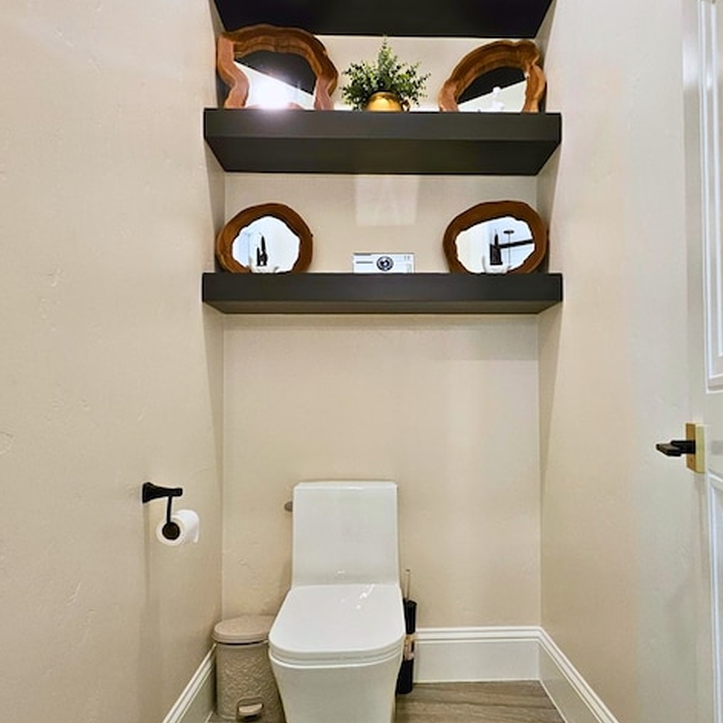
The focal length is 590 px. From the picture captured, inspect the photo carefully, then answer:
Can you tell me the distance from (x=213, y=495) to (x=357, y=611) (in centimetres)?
68

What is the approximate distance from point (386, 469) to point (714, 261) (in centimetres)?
153

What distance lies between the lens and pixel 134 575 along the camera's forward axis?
138 centimetres

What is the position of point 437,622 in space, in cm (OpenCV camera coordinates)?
(29, 99, 220)

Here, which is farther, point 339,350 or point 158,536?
point 339,350

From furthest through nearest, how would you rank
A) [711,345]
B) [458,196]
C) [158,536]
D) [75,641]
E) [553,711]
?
[458,196]
[553,711]
[158,536]
[75,641]
[711,345]

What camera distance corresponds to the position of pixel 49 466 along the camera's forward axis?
3.45ft

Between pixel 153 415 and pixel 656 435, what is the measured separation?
3.99ft

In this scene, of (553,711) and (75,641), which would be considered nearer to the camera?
(75,641)

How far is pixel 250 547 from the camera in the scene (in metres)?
2.22

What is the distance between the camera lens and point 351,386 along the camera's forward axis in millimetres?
2272

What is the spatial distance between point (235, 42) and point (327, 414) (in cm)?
139

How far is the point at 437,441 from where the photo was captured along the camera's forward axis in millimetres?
2259

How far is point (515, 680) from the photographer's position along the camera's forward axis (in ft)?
7.01

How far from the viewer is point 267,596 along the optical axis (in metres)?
2.21

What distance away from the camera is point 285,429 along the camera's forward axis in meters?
2.26

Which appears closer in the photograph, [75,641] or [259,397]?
[75,641]

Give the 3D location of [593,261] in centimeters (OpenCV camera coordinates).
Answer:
(67, -29, 170)

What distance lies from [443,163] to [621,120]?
2.57 ft

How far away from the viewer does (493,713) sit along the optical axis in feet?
6.30

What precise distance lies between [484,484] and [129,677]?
4.51 ft

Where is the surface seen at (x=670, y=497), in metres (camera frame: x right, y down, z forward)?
(0.67, 0.29, 1.25)

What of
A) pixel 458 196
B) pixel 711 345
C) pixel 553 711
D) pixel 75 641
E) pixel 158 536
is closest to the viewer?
pixel 711 345
